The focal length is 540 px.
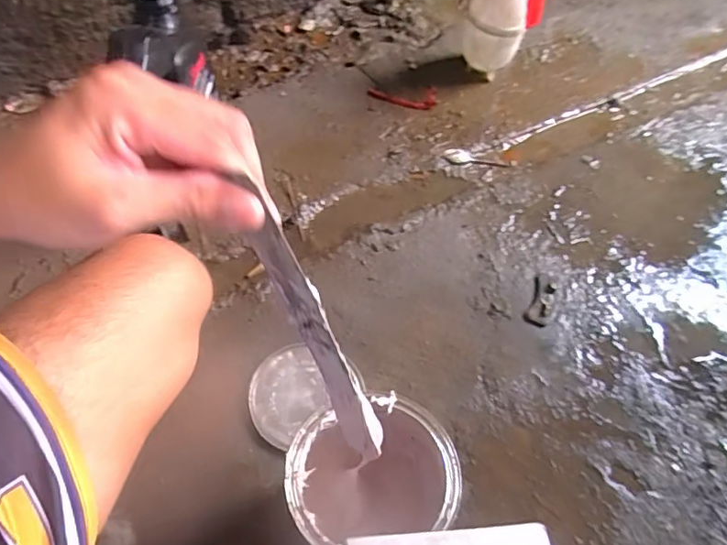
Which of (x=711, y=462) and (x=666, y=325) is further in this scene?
(x=666, y=325)

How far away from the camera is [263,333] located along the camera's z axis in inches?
30.94

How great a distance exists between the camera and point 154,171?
241mm

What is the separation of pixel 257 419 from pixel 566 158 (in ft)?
2.294

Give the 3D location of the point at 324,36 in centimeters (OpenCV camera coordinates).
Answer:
(-8.3, -49.2, 113.8)

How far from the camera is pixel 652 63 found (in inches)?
43.84

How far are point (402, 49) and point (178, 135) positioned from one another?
0.975 meters

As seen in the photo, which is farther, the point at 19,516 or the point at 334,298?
the point at 334,298

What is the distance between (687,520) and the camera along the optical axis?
69.1 centimetres

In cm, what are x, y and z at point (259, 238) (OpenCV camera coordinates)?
(-5.3, -1.7, 27.9)

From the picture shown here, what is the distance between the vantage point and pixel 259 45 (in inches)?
44.55

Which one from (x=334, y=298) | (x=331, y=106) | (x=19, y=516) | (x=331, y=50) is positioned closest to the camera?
(x=19, y=516)

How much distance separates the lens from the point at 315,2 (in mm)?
1180

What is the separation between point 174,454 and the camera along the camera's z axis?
68.4 centimetres

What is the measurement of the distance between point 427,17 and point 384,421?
93.3cm

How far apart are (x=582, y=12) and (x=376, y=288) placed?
80.7cm

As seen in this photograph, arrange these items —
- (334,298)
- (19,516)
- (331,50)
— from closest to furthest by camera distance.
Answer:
(19,516), (334,298), (331,50)

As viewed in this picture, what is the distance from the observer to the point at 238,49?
1.120 meters

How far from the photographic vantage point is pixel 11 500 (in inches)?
15.14

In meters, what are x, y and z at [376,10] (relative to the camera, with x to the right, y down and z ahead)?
(0.027, -0.568, 1.189)

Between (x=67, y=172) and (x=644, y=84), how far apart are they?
1143mm

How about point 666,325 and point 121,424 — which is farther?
point 666,325

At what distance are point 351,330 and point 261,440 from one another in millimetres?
198
